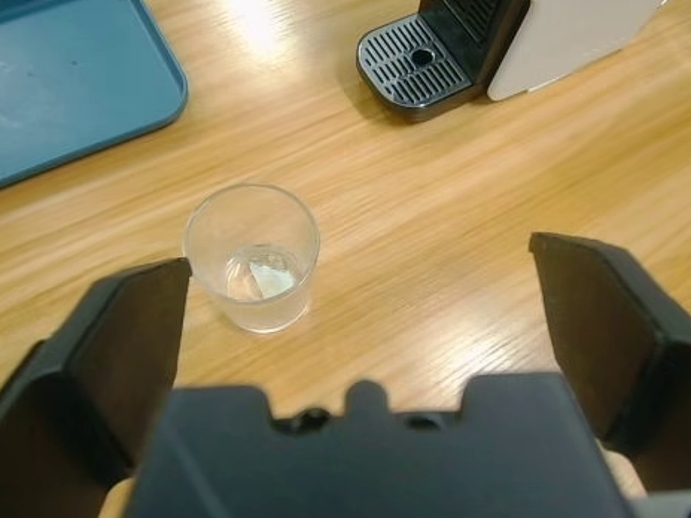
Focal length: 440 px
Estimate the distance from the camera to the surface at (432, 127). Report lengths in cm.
About 38.5 centimetres
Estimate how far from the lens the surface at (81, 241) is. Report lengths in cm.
About 31.9 centimetres
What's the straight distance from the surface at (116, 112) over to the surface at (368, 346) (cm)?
About 26.7 centimetres
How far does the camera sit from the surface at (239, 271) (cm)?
About 32.2 centimetres
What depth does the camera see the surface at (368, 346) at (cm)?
About 31.0 centimetres
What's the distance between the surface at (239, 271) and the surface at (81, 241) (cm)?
About 11.3 centimetres
